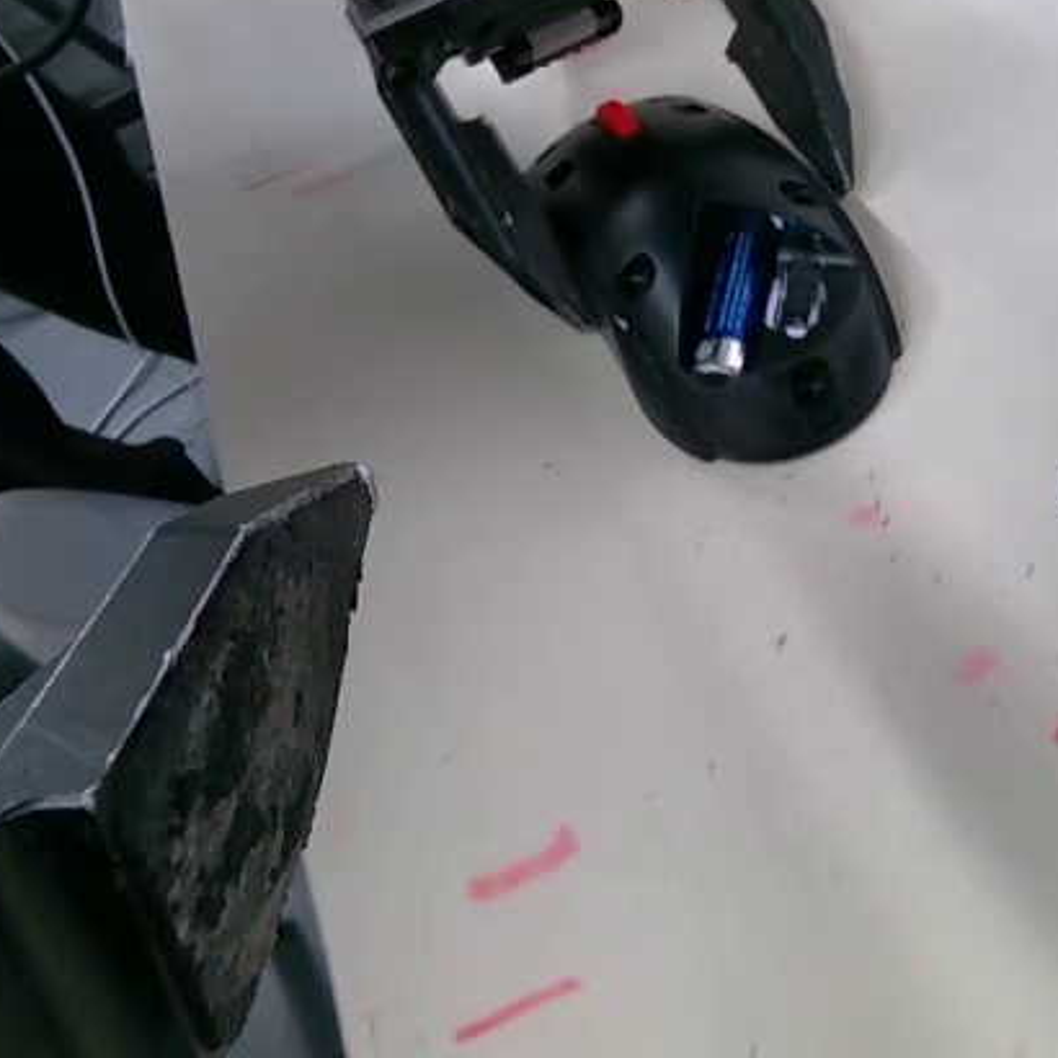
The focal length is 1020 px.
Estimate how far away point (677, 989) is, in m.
0.16
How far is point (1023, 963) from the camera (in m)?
0.16
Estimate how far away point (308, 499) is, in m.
0.09
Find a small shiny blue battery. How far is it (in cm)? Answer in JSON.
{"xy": [734, 303], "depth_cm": 20.9}
